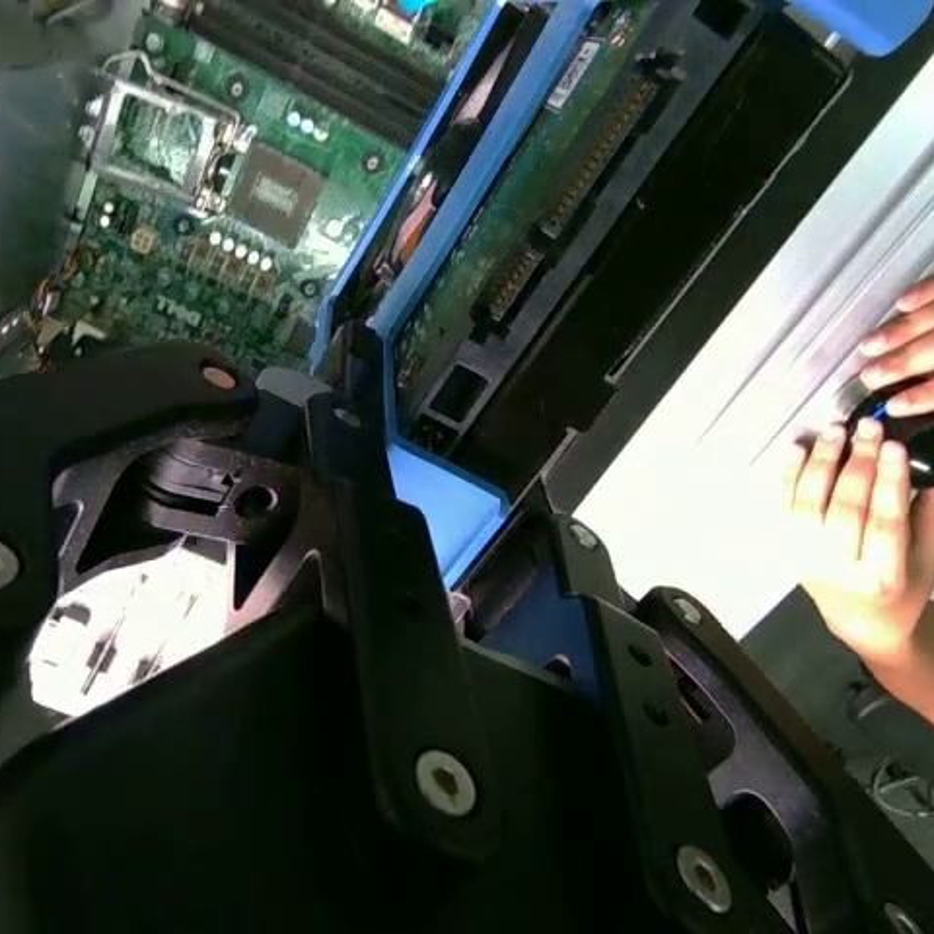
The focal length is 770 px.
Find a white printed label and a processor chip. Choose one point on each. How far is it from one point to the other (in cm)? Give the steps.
White printed label: at (576, 69), depth: about 12.4 cm
Processor chip: at (279, 189), depth: about 39.6 cm
Offset in the image plane: about 11.2 cm
Depth offset = 39.6 - 12.4 = 27.2 cm
Total distance = sqrt(offset in the image plane^2 + depth offset^2) = sqrt(11.2^2 + 27.2^2) = 29.4 cm
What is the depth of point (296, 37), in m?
0.358
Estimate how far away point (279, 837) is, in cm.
6.2
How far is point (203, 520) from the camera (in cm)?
10.8
